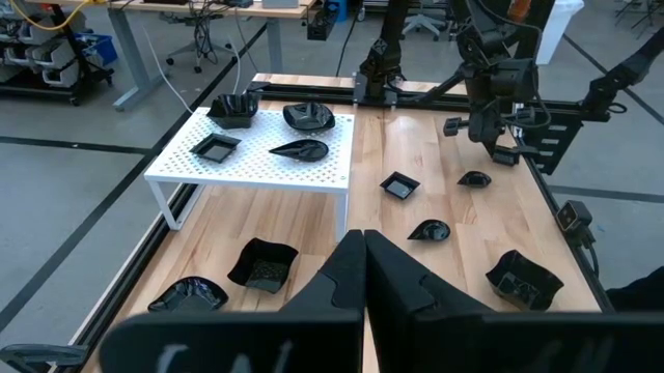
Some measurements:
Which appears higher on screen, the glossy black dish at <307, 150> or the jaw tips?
The glossy black dish at <307, 150>
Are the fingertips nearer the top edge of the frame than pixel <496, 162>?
No
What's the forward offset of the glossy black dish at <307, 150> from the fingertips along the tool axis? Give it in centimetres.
About 43.2 centimetres
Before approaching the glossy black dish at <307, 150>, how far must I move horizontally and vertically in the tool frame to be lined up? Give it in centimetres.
Left 5.5 centimetres, down 7.0 centimetres
